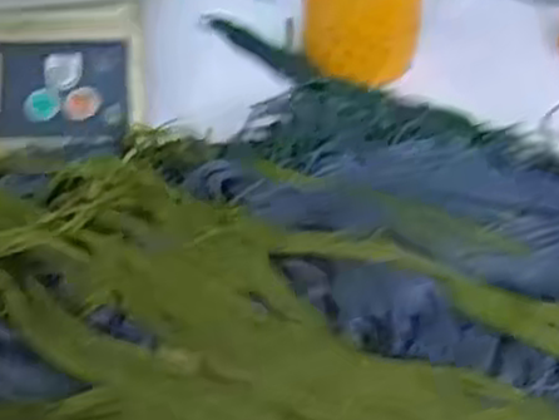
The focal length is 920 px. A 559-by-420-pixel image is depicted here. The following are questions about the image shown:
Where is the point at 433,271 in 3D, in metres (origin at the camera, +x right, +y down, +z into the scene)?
(0.074, 0.030, 0.440)

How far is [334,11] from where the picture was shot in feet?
2.059

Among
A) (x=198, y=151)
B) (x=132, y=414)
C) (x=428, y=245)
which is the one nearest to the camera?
(x=132, y=414)

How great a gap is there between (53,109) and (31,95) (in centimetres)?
1.5

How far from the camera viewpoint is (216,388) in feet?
1.321

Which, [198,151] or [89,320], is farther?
[198,151]

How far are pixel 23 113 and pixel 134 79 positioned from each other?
7.0cm

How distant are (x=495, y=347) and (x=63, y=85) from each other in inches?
11.68

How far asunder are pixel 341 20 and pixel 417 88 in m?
0.107

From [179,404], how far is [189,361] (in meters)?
0.019

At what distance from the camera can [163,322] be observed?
407 mm

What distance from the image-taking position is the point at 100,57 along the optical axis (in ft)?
1.843

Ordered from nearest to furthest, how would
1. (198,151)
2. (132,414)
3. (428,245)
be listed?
(132,414), (428,245), (198,151)

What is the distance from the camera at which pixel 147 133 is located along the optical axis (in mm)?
535

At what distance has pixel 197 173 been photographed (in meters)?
0.494

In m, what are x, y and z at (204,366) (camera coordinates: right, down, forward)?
(-0.033, 0.069, 0.404)

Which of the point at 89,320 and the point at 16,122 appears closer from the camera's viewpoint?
the point at 89,320

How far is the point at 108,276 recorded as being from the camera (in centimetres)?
40.9

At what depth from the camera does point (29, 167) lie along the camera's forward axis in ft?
1.526

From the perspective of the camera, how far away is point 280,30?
67.5 centimetres

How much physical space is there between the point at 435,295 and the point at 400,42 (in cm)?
26.7

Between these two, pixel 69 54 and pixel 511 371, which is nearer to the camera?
pixel 511 371

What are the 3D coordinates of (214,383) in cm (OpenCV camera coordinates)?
(-2.8, 7.6, 40.3)
